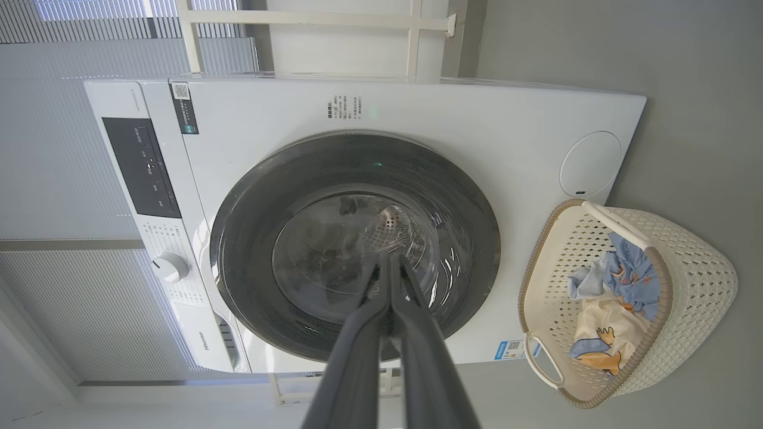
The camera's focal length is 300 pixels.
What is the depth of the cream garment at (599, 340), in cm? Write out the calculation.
Actual size ≈ 10.5 cm
Endpoints: (586, 364), (620, 304)
Size in pixels = √((620 - 586)² + (364 - 304)²) = 69 px
Distance = focal length · actual size / size in pixels = 300 · 10.5 / 69 = 45.7 cm
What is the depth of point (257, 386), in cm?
220.3
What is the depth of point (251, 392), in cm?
217.9
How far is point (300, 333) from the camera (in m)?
0.559
